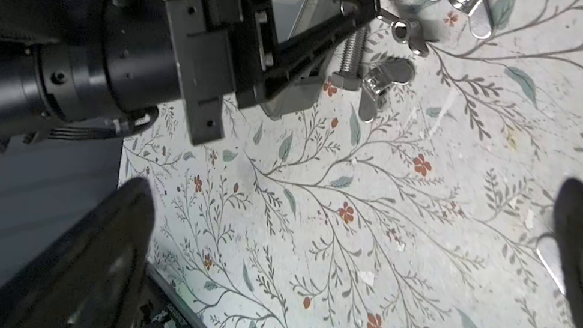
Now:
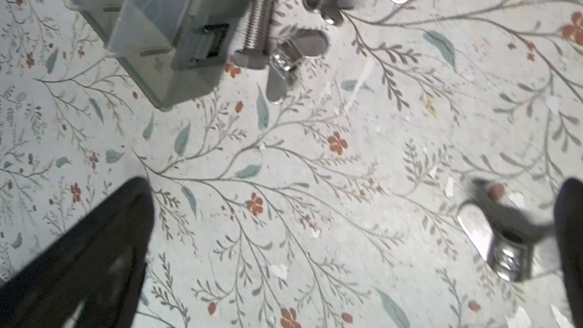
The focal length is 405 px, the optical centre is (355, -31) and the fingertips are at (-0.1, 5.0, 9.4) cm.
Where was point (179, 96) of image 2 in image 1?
[285, 108]
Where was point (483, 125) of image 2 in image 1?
[563, 162]
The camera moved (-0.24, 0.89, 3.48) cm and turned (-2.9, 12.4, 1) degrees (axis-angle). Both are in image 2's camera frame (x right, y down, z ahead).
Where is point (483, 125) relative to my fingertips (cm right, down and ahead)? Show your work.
In image 1: (563, 162)
Lens distortion: small
With the camera's turn undone = (563, 162) rotated by (2.9, -12.4, -1) degrees = (462, 121)
Disparity in x = 462 − 483 = -21 px
Pixels from centre = 462 − 355 = 107 px
Depth = (focal length × move right − pixels from centre × move ahead) ÷ disparity = (405 × (-0.24) − 107 × 3.48) ÷ (-21) = (-97.2 − 372.36) ÷ (-21) = -469.56 ÷ (-21) = 22.4 cm
Right of the camera ≈ 7.1 cm
Down from the camera ≈ 8.1 cm
From the fingertips = (right, down, depth) − fingertips = (7.1, 8.1, 22.4) − (-0.1, 5.0, 9.4) = (7.2, 3.1, 13.0) cm
Would closing now pinch that exact spot? no
